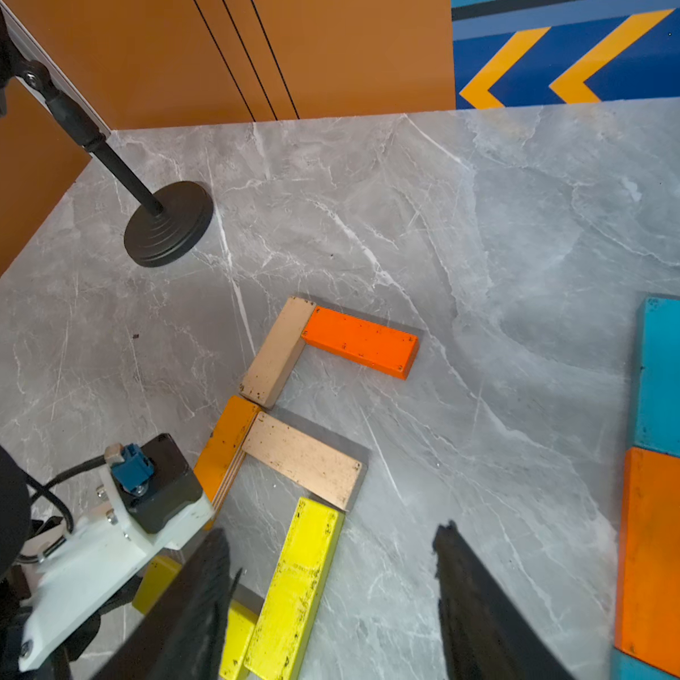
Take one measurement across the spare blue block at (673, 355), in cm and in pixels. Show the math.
True span: about 8.9 cm
Endpoints: (666, 454), (678, 300)
Span in the image = sqrt((678 - 666)^2 + (454 - 300)^2) = 154 px
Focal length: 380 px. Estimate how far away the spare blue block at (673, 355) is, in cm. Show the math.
Distance = focal length * true span / span in the image = 380 * 8.9 / 154 = 22.0 cm
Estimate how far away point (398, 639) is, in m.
0.21
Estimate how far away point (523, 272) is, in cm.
28.7
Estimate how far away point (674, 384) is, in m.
0.21
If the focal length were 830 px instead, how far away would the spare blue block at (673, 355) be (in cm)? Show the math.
Distance = focal length * true span / span in the image = 830 * 8.9 / 154 = 48.0 cm
